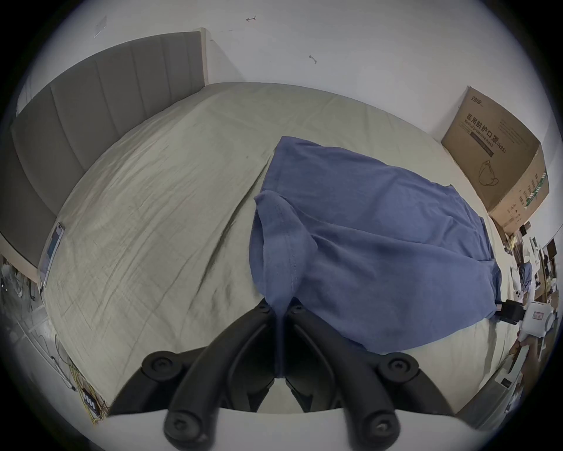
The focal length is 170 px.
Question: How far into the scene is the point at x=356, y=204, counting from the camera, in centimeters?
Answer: Its depth is about 22.9 cm.

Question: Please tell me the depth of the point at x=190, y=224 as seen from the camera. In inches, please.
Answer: 7.3 in or so.

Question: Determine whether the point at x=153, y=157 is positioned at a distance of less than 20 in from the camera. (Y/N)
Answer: Y

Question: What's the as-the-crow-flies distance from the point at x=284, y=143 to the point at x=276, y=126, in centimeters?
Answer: It comes to 7.8 cm.

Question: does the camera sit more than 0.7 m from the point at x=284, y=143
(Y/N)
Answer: N

